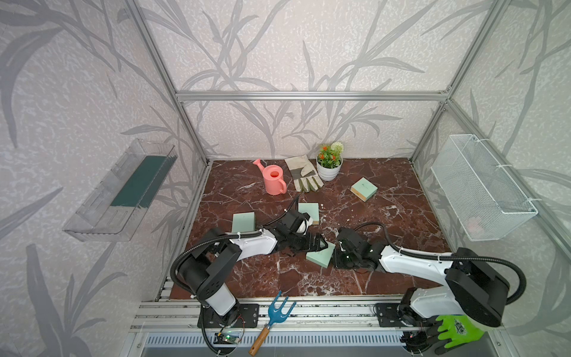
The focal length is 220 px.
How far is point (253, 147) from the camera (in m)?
1.215
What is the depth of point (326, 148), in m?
1.001
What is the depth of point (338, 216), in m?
1.006
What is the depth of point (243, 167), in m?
1.202
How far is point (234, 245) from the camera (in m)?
0.485
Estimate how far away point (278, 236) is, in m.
0.664
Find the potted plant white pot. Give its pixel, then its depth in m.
(329, 159), 1.023 m
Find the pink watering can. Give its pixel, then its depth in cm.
(274, 184), 102.3 cm
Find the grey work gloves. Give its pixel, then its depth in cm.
(306, 179), 112.9 cm
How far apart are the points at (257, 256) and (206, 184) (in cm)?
49.4
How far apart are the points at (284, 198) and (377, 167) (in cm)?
54.5
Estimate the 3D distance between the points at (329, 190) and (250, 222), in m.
0.413
